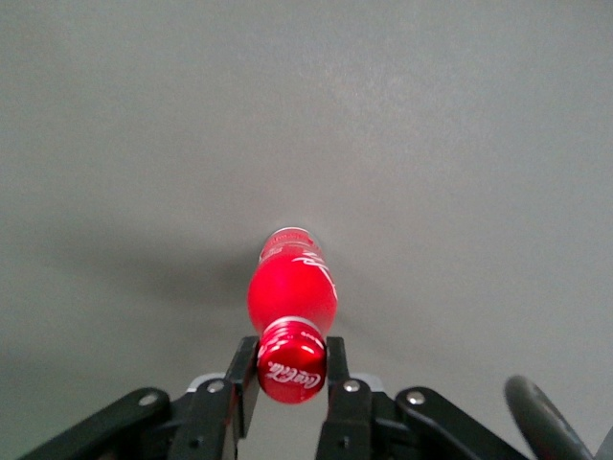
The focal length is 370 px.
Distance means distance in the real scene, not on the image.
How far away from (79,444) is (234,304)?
226mm

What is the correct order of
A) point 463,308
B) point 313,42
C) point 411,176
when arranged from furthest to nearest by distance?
point 463,308 → point 411,176 → point 313,42

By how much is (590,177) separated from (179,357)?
0.39 meters

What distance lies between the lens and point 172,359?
0.32 meters

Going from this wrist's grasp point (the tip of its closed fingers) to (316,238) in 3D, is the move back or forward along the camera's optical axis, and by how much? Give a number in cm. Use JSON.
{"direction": "forward", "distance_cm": 15.2}

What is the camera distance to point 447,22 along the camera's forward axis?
0.28m

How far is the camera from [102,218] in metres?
0.29

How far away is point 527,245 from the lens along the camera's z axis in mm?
325

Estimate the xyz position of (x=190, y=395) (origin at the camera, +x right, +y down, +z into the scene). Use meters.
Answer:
(-0.035, 0.048, 0.106)

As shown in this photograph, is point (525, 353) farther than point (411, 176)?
Yes

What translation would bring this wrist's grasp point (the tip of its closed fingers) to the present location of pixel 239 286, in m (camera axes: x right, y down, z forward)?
(-0.050, -0.007, 0.155)

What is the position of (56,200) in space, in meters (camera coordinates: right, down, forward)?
(-0.200, -0.023, 0.287)

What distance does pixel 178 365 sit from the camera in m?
0.32

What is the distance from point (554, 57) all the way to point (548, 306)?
215mm

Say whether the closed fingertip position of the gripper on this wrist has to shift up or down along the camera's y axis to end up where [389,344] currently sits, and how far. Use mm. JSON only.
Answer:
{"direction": "down", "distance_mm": 49}

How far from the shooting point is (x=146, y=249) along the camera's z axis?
29.9 centimetres

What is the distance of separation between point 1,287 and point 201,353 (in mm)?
168

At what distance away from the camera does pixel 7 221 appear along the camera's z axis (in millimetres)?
287

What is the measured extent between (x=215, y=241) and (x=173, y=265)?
0.130 feet

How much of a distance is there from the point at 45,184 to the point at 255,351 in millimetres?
247

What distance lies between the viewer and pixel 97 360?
313 millimetres

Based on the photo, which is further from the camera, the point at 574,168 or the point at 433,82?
the point at 574,168

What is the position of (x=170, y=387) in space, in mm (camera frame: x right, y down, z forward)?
(-123, 138, 322)

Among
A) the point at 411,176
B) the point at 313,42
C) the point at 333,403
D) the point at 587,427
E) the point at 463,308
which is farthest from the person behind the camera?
the point at 587,427

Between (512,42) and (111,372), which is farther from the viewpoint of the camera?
(111,372)

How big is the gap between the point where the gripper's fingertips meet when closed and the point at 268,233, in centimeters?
15.9

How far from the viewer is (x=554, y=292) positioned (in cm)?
33.7
